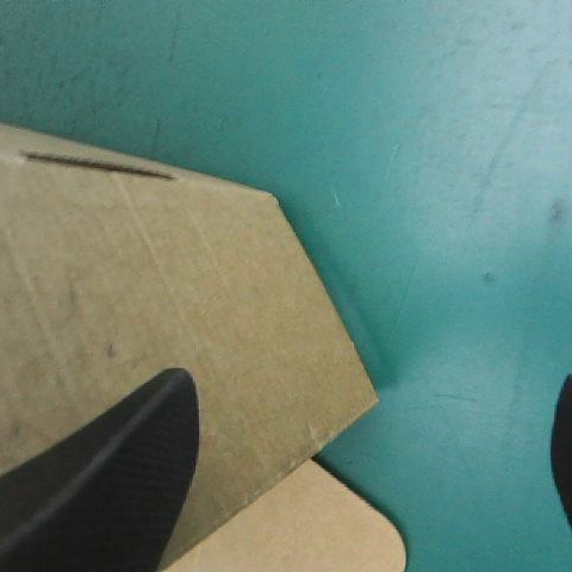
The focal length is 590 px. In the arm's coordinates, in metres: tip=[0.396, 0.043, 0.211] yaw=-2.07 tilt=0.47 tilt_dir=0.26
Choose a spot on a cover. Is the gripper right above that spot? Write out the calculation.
Cover: at (254, 322)
Going straight down, the gripper lands at: (474, 330)
Error right in the picture ≈ -0.062 m
Error up in the picture ≈ 0.007 m
Picture right, in the arm's axes = (cos(yaw), sin(yaw)) = (cos(-2.07), sin(-2.07)) = (-0.479, -0.878)
Picture up, in the arm's axes = (-sin(yaw), cos(yaw)) = (0.878, -0.479)
Move = error right × picture right + error up × picture up = -0.062 × (-0.479, -0.878) + 0.007 × (0.878, -0.479) = (0.036, 0.051) m
Goal = tip + move = (0.396, 0.043) + (0.036, 0.051) = (0.432, 0.094) m
Distance to move = √(0.036² + 0.051²) = 0.062 m
Lined up (within 0.02 m)? 0.062 ≥ 0.02, so no
